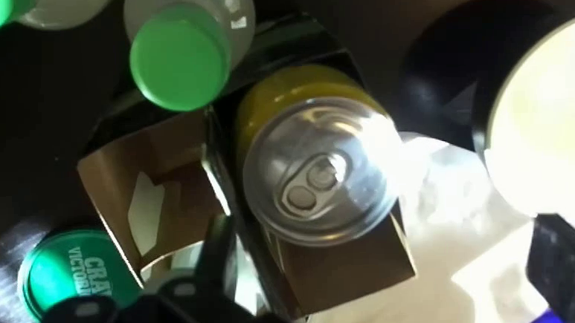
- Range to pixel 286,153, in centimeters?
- 17.3cm
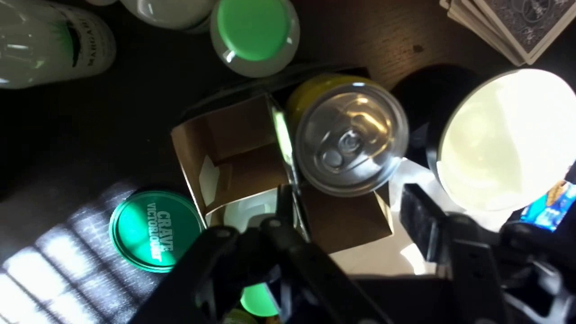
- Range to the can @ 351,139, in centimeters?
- 14.1cm
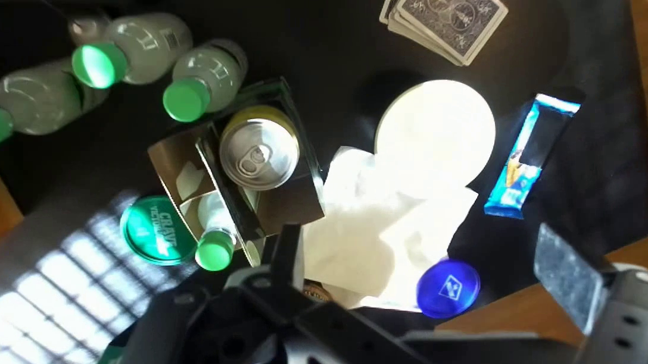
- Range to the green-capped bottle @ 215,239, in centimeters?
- 31.2cm
